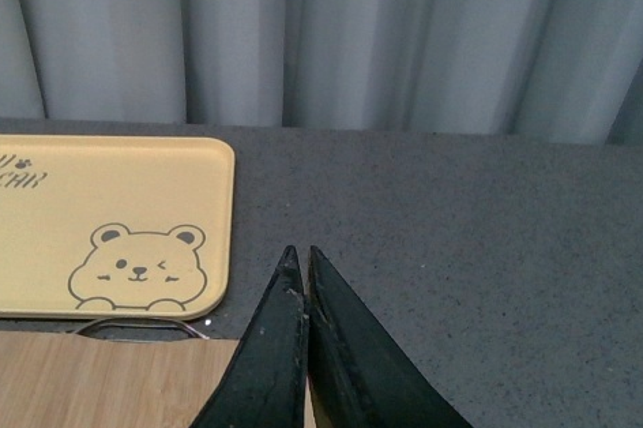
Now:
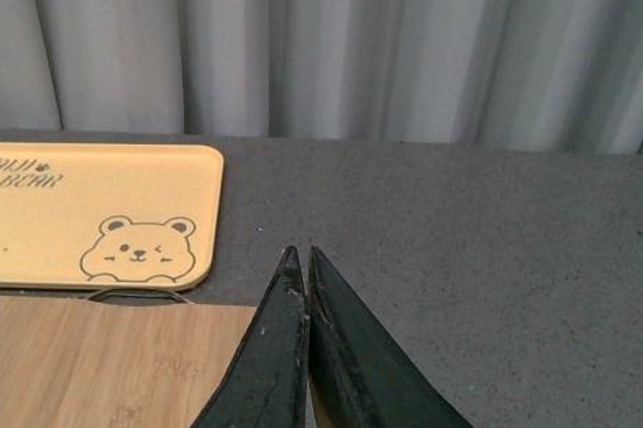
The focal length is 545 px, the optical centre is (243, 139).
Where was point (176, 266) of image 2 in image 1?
[184, 287]
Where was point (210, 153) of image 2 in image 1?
[218, 146]
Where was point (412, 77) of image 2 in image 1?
[446, 59]
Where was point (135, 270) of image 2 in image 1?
[135, 293]
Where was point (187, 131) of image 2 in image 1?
[189, 120]
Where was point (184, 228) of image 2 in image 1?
[192, 238]
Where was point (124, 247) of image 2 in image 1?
[121, 263]
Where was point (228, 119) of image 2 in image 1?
[236, 107]
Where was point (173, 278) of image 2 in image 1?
[182, 303]
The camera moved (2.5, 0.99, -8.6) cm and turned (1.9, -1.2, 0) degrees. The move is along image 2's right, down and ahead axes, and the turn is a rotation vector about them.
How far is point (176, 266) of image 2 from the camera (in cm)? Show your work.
Same point in image 1: (184, 287)
Lens distortion: small
With the camera's turn undone = (184, 287) rotated by (-1.9, 1.2, 0) degrees = (195, 306)
Shift in y = 306 − 266 = 40 px
Pixels from centre = 306 − 139 = 167 px
Depth = (focal length × move down − pixels from centre × move ahead) / shift = (545 × 0.99 − 167 × (-8.6)) / 40 = (539.55 − (-1436.2)) / 40 = 1975.75 / 40 = 49.4 cm
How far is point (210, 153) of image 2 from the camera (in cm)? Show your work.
Same point in image 1: (218, 146)
Lens distortion: small
With the camera's turn undone = (218, 146) rotated by (-1.9, 1.2, 0) degrees = (229, 164)
Shift in x = 229 − 210 = 19 px
Pixels from centre = 229 − 243 = -14 px
Depth = (focal length × move right − pixels from centre × move ahead) / shift = (545 × 2.5 − (-14) × (-8.6)) / 19 = (1362.5 − 120.4) / 19 = 1242.1 / 19 = 65.4 cm
